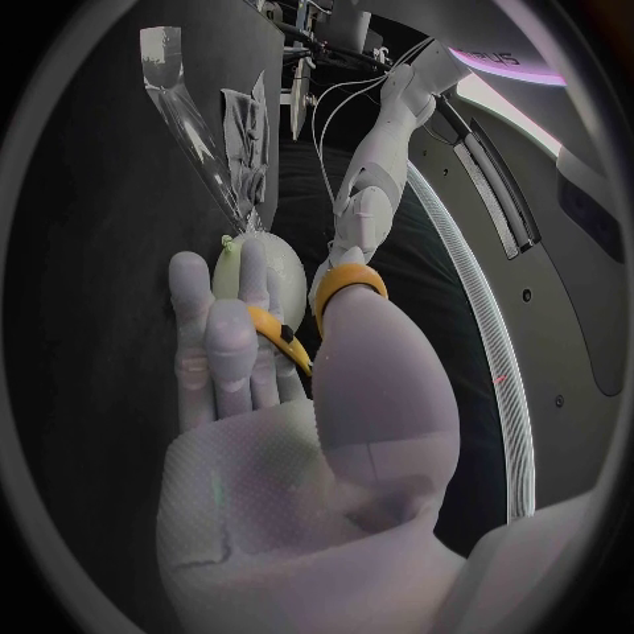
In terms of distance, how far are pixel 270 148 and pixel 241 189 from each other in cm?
27.6

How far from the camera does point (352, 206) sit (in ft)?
0.77

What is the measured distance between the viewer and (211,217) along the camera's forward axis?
238mm

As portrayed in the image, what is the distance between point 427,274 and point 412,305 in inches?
15.02

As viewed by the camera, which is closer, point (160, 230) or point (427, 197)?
point (160, 230)

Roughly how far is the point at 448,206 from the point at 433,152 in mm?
664

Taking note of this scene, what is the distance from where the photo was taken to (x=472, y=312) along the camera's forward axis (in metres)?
1.20

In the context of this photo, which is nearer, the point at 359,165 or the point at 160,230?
the point at 160,230

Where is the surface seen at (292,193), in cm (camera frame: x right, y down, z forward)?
(-16.3, -83.7, 138.0)

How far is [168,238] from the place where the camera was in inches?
5.98

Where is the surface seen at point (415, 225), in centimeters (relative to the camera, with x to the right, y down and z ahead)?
(105.1, -74.1, 154.7)

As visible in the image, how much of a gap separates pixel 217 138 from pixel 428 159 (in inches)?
98.67

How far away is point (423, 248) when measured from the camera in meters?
1.40

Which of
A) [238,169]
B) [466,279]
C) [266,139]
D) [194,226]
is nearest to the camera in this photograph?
[194,226]

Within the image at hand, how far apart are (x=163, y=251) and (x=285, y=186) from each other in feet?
5.05

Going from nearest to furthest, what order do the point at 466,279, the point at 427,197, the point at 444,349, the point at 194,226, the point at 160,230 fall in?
the point at 160,230
the point at 194,226
the point at 444,349
the point at 466,279
the point at 427,197

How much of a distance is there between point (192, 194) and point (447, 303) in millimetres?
1580

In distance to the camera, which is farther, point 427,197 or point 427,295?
point 427,197

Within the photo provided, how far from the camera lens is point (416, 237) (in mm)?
1452

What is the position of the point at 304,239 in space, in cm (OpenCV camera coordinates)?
(-4.8, -40.4, 113.6)

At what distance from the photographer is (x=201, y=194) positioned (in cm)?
20.0

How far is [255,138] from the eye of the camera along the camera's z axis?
0.32m

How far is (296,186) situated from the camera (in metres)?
1.44
